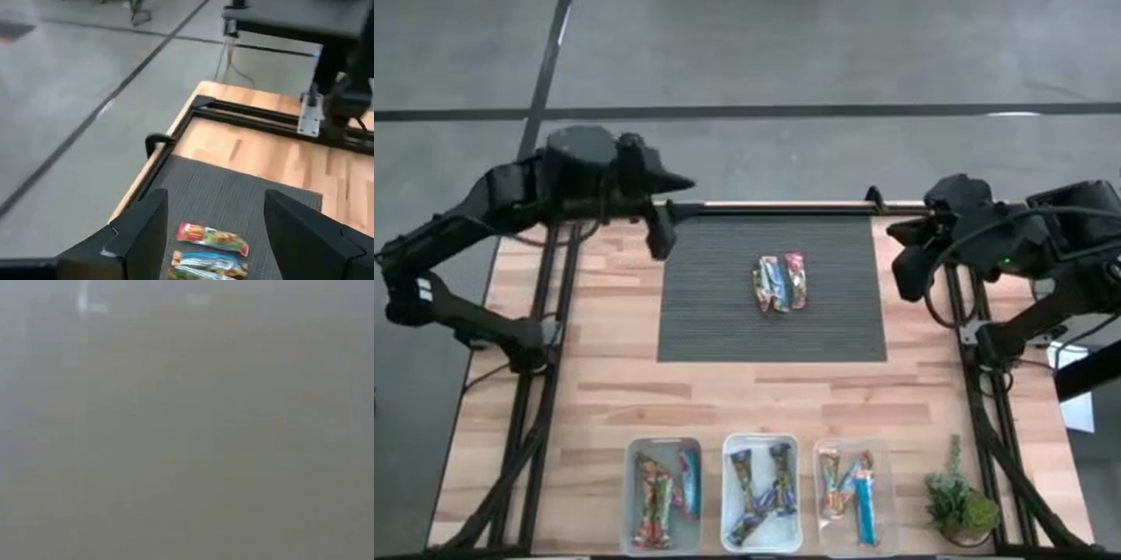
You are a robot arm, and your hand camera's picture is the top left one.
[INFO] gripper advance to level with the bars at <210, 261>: 0.295 m.
